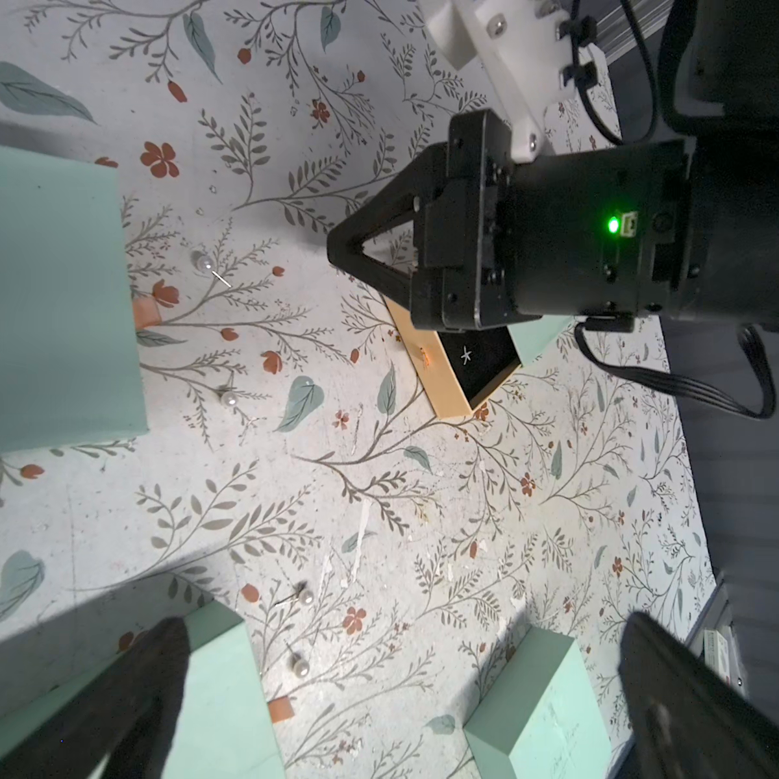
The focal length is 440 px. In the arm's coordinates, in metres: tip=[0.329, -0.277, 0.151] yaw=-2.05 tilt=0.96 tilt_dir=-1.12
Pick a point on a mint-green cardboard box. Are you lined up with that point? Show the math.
Mint-green cardboard box: pixel (533, 728)
Spot straight below the gripper: (206, 570)
Error right in the picture ≈ 0.195 m
Error up in the picture ≈ -0.099 m
Picture right, in the arm's axes = (cos(yaw), sin(yaw)) = (cos(-2.05), sin(-2.05)) = (-0.461, -0.887)
Picture up, in the arm's axes = (-sin(yaw), cos(yaw)) = (0.887, -0.461)
Move = error right * picture right + error up * picture up = 0.195 * (-0.461, -0.887) + (-0.099) * (0.887, -0.461) = (-0.178, -0.127) m
New position = tip + move = (0.329, -0.277) + (-0.178, -0.127) = (0.151, -0.404) m
Length of the move = sqrt((-0.178)^2 + (-0.127)^2) = 0.219 m
Lined up (within 0.02 m)? 0.219 >= 0.02, so no
